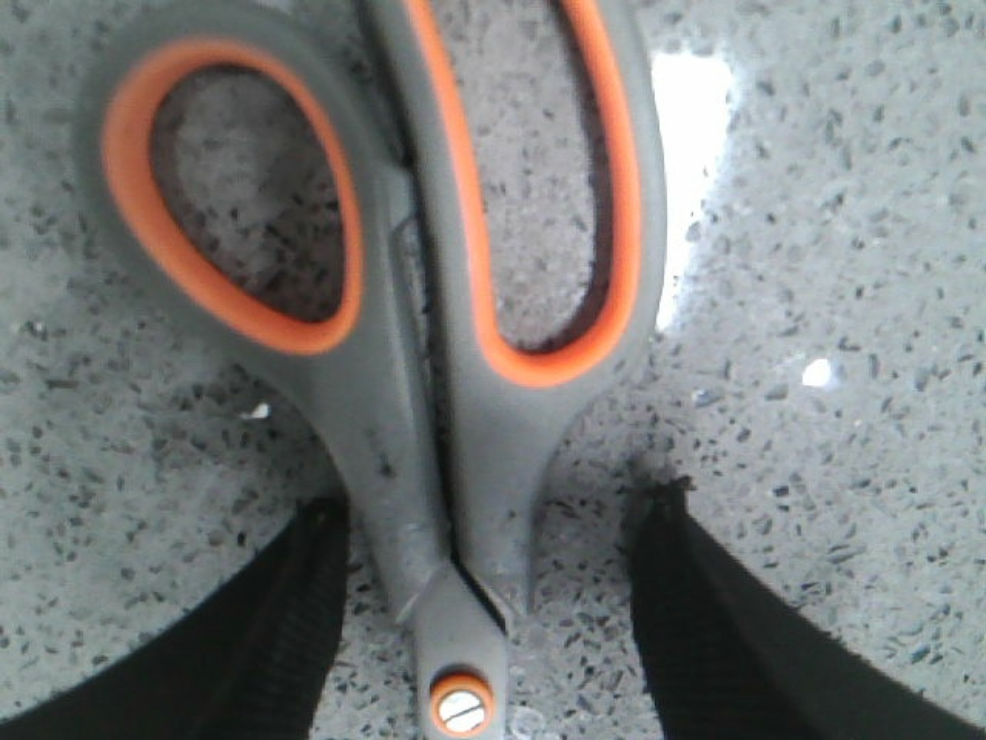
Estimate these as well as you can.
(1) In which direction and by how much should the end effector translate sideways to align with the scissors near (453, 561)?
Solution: Left: 0.6 cm
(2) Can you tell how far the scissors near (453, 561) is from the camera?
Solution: 11.7 cm
